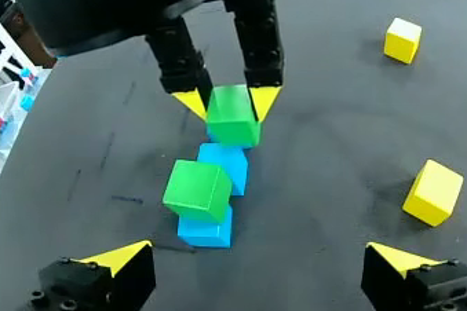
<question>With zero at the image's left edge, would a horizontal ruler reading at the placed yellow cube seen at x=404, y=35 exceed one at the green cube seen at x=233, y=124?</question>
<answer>yes</answer>
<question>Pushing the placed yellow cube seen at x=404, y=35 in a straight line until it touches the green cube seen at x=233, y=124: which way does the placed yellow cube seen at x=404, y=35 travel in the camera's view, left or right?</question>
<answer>left</answer>
